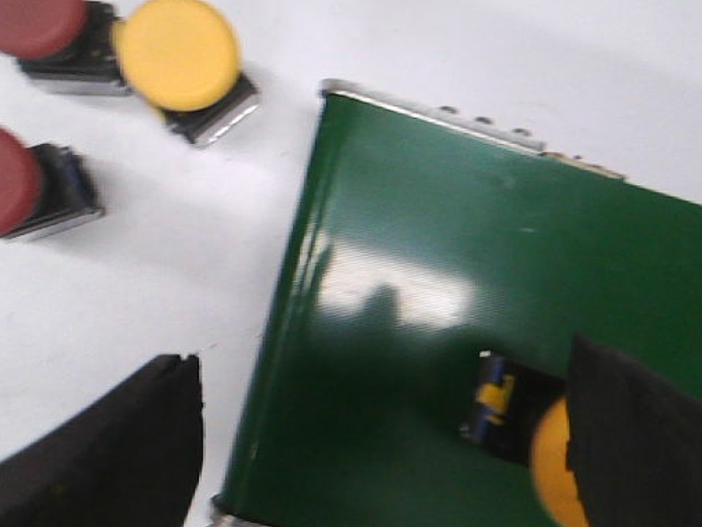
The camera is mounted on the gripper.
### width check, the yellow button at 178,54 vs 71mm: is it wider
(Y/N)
N

